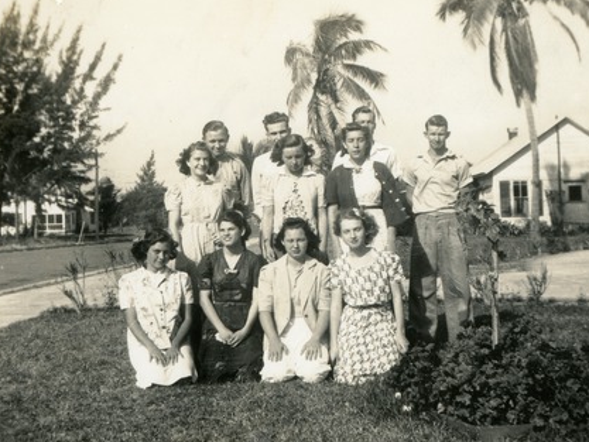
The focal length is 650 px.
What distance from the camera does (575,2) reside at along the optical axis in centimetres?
492

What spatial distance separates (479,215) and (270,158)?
173 cm

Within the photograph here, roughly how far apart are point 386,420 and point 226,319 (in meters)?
1.48

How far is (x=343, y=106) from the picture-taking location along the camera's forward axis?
607 centimetres

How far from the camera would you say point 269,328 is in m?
4.47

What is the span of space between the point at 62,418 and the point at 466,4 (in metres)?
4.15

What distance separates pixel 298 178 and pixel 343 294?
0.99 m

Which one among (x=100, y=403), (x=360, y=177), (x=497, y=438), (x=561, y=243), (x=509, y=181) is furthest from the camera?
(x=509, y=181)

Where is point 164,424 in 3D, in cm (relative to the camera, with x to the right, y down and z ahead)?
(-72, 113, 356)

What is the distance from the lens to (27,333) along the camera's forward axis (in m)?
6.26

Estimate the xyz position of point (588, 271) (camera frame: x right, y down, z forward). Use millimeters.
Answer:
(3764, 655, 8642)

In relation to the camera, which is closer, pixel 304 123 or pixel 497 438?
pixel 497 438

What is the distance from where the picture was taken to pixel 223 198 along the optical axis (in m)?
5.04

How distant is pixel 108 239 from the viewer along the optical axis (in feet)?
26.3

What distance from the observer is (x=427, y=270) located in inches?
197

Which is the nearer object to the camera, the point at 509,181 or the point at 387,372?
the point at 387,372

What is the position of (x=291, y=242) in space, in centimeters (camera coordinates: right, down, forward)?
(-2, 15, 449)

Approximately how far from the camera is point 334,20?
4.85 meters

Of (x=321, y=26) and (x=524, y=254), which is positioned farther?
(x=524, y=254)

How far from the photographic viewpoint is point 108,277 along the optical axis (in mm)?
8975

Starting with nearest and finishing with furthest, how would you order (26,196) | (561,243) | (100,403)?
(100,403)
(26,196)
(561,243)

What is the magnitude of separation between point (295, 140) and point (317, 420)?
6.75ft

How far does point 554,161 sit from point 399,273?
11831 mm
